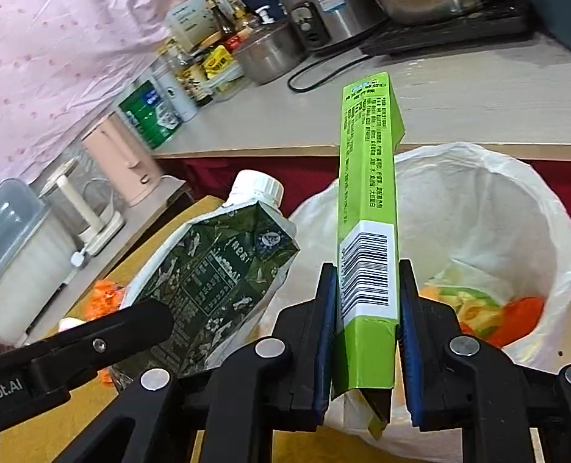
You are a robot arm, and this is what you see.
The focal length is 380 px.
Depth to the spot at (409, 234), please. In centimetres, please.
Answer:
about 38.5 cm
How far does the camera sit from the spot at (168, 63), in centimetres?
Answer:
about 105.6 cm
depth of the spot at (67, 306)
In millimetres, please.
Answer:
about 782 mm
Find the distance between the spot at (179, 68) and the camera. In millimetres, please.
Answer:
about 1091 mm
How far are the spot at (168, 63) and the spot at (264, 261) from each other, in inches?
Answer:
about 42.1 in
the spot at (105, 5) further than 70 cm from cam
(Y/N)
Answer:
Y
